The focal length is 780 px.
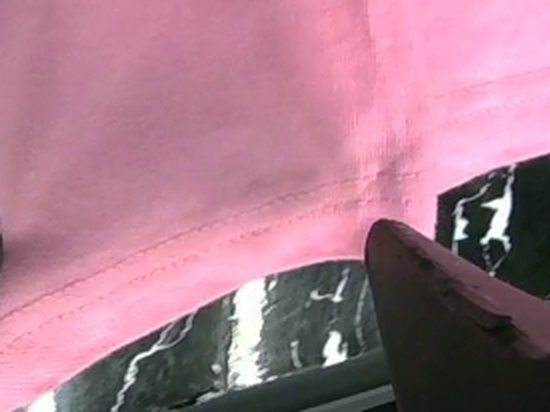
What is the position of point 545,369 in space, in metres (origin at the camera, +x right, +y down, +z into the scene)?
(0.028, 0.017, 0.085)

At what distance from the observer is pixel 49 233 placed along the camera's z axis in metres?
0.147

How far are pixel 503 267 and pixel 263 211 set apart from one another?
0.094 metres

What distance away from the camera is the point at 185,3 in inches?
5.32

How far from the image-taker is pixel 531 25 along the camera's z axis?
0.578 ft

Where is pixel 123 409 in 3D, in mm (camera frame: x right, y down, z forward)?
(-38, 50, 194)

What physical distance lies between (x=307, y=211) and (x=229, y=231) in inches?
0.71

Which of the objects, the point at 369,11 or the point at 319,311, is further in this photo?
the point at 319,311

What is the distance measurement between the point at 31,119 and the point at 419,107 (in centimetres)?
8.3

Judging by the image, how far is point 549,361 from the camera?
3.43 inches

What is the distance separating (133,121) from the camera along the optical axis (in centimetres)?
14.2

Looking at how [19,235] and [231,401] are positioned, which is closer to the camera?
[19,235]

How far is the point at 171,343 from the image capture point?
18.8cm

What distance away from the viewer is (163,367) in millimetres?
192

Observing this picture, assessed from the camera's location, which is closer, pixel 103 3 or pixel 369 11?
pixel 103 3

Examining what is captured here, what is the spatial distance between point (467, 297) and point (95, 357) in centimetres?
9.1

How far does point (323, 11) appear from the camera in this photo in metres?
0.149

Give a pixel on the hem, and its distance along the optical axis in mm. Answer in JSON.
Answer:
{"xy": [203, 237], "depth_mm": 164}
